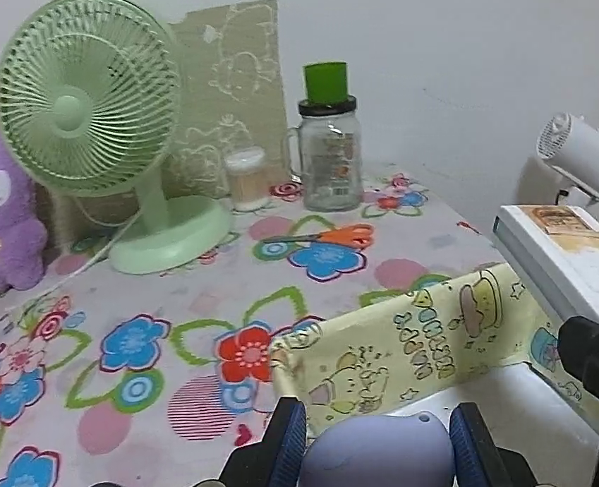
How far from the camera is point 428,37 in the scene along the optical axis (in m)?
0.61

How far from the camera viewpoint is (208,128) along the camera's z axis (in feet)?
2.01

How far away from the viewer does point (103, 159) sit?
0.39 meters

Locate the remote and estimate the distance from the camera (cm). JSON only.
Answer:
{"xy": [595, 270], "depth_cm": 12.4}

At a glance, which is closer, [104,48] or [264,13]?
[104,48]

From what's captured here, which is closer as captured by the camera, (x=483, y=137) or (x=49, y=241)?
(x=49, y=241)

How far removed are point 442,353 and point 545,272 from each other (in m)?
0.14

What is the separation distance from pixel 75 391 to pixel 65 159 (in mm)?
219

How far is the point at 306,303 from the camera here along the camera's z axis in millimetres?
404

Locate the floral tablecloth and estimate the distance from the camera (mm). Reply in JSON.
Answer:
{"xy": [86, 370], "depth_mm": 365}

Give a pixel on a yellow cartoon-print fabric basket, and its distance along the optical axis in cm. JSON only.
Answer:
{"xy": [419, 341], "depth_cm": 24.4}

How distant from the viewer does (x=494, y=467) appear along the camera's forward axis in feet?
0.24

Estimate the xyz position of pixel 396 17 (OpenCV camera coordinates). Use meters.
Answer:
(0.132, -0.350, 0.591)

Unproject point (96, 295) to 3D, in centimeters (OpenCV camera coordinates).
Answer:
(-24.3, 5.4, 47.3)

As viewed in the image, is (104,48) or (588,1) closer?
(104,48)

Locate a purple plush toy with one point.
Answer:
(1, 221)

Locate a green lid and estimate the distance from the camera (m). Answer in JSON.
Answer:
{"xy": [326, 84], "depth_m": 0.490}

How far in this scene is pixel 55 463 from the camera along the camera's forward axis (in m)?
0.27

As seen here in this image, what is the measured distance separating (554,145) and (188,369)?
0.62 metres

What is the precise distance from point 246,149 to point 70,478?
18.04 inches

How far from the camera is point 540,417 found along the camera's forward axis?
0.24 metres

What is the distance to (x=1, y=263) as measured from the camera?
1.617 feet

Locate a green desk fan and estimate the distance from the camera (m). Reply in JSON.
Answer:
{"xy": [101, 122], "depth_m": 0.368}
